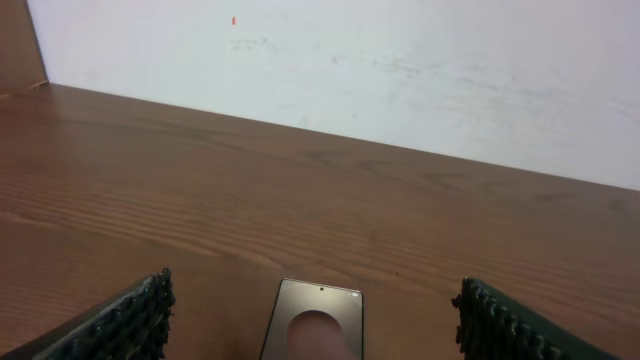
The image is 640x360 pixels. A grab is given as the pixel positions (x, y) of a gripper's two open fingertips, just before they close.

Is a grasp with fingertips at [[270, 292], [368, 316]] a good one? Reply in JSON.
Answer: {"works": true}

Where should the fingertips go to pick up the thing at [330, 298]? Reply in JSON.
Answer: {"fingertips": [[313, 330], [324, 281]]}

